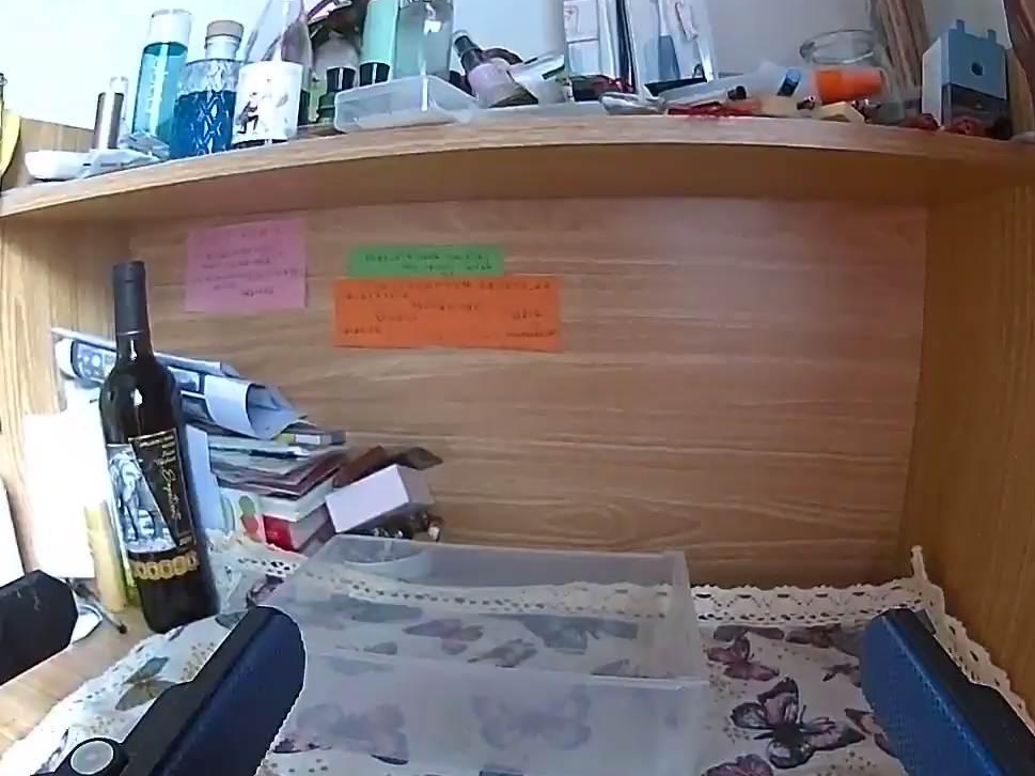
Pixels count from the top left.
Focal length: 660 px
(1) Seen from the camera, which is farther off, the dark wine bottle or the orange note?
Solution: orange note
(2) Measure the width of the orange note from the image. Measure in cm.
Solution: 6.0
